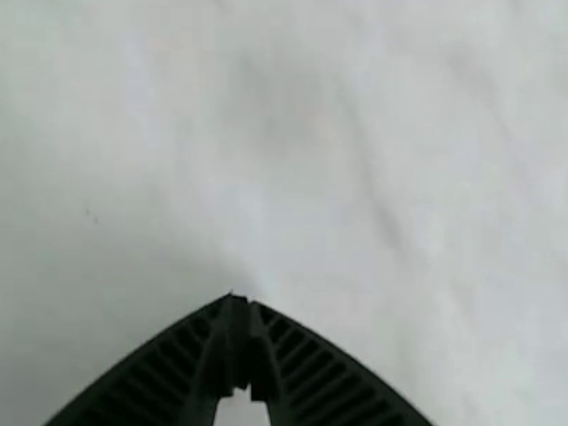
<question>how far is point 163,217 from point 226,338 in real life
A: 1.8 inches B: 1.2 inches</question>
<answer>B</answer>
<question>How far off is point 341,109 from point 299,57 in inches?</question>
<answer>0.5 inches</answer>
<question>Point 226,338 — depth?
A: 8.9 inches B: 2.4 inches C: 17.2 inches D: 4.6 inches</question>
<answer>D</answer>
<question>Say how far point 230,168 is from point 547,245.
A: 1.7 inches B: 3.8 inches C: 2.5 inches</question>
<answer>C</answer>
<question>camera to point 230,168 distance pls
A: 5.0 inches B: 2.9 inches</question>
<answer>A</answer>
<question>At what distance from the camera does point 299,57 appear?
A: 4.8 inches B: 8.7 inches C: 1.4 inches D: 2.6 inches</question>
<answer>A</answer>
